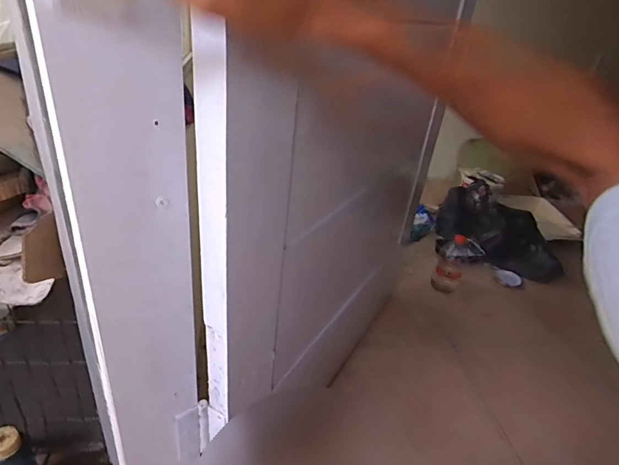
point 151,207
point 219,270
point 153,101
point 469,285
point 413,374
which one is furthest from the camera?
point 469,285

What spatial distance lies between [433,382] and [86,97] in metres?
0.97

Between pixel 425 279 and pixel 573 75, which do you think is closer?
pixel 573 75

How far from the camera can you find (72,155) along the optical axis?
0.33 meters

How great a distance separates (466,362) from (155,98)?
39.79 inches

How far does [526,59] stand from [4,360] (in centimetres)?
81.2

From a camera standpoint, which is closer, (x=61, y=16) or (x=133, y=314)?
(x=61, y=16)

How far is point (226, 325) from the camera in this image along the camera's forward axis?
1.550 feet

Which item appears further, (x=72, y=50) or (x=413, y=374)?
(x=413, y=374)

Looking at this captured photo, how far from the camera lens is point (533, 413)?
1.00 m

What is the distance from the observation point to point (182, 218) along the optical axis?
0.42 meters

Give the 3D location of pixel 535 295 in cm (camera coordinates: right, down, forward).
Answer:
(76.0, 21.1, 138.2)

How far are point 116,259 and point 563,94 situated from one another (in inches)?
15.19

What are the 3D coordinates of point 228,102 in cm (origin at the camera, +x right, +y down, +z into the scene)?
(-6.8, -10.9, 34.5)

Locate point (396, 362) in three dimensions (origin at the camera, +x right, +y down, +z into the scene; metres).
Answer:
(0.228, 0.339, 1.073)

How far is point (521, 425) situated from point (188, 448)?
771 millimetres

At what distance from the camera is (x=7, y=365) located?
66.0 cm

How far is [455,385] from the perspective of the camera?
100.8 centimetres

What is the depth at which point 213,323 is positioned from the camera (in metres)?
0.48

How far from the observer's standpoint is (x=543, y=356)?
1255mm

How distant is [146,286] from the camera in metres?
0.43

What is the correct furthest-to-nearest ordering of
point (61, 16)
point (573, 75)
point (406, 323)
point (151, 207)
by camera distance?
point (406, 323) → point (151, 207) → point (61, 16) → point (573, 75)

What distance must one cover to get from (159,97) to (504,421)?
99.8 centimetres
